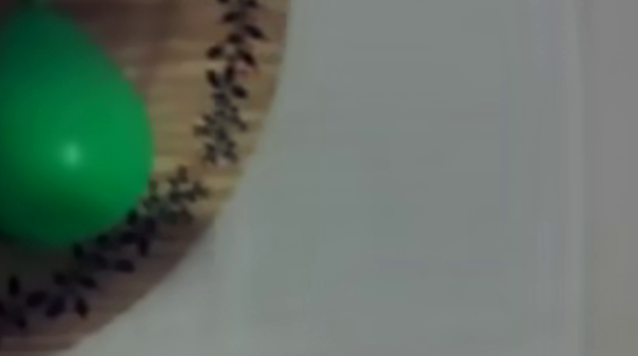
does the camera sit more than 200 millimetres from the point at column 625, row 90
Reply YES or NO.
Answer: YES
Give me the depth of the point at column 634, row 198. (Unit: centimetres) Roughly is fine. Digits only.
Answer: 44
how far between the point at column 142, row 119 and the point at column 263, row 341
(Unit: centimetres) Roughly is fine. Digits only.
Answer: 13
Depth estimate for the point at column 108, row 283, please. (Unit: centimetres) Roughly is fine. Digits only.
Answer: 30
